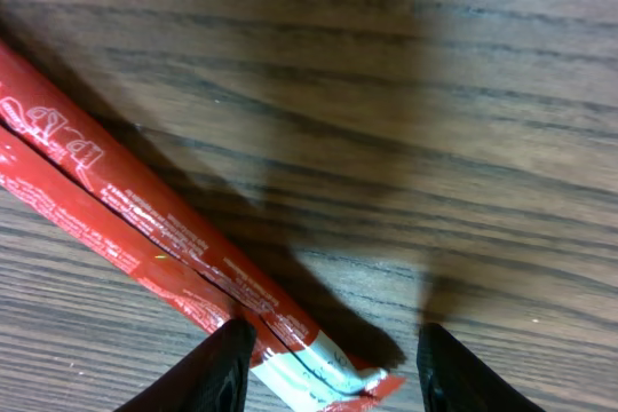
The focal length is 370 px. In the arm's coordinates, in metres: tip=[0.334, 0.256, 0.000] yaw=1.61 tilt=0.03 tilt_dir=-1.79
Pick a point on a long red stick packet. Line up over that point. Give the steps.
Long red stick packet: at (118, 210)
Spot straight below the gripper: (337, 328)
Gap right in the image ≈ -0.050 m
Gap up in the image ≈ 0.035 m
Image right, in the arm's axes = (cos(yaw), sin(yaw)) = (cos(1.61), sin(1.61)) = (-0.039, 0.999)
Image up, in the arm's axes = (-sin(yaw), cos(yaw)) = (-0.999, -0.039)
Move = gap right · image right + gap up · image up = -0.050 · (-0.039, 0.999) + 0.035 · (-0.999, -0.039) = (-0.033, -0.051) m
Target = tip + move = (0.334, 0.256) + (-0.033, -0.051) = (0.301, 0.205) m
Length of the move = √((-0.033)² + (-0.051)²) = 0.061 m
Lined up already (within 0.02 m)? 0.061 ≥ 0.02, so no
